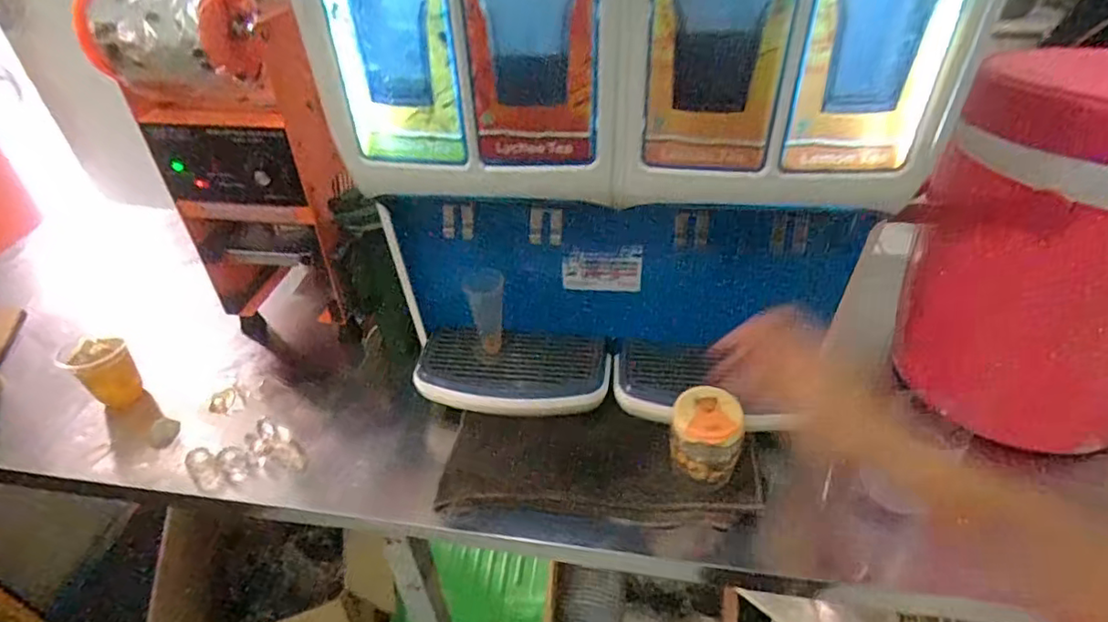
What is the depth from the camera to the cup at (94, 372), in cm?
85.0
